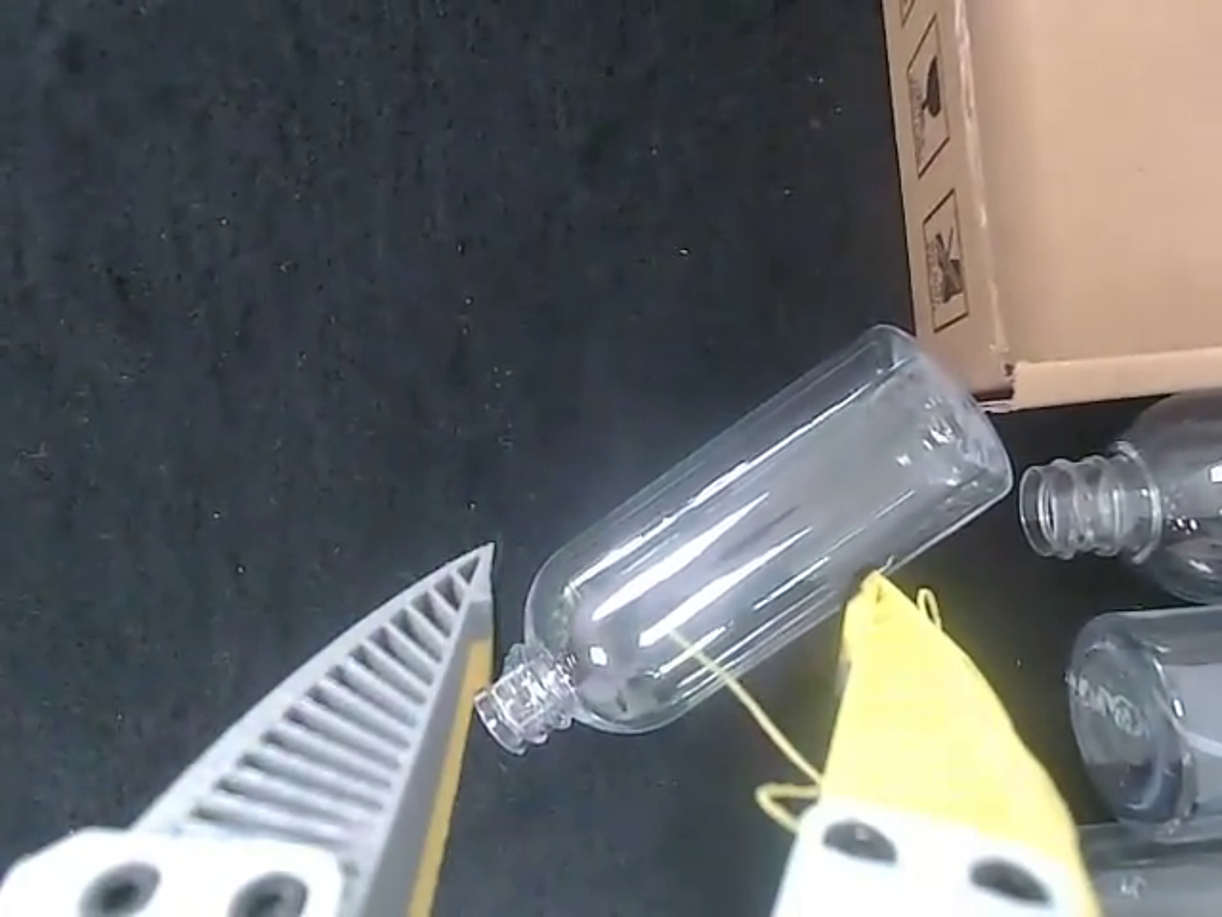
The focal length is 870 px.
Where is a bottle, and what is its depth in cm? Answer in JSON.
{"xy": [871, 457], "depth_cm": 15.2}
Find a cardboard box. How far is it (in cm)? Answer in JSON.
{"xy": [1058, 123], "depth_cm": 19.2}
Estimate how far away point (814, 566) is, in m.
0.155
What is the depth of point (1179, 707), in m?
0.150
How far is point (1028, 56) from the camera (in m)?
0.194
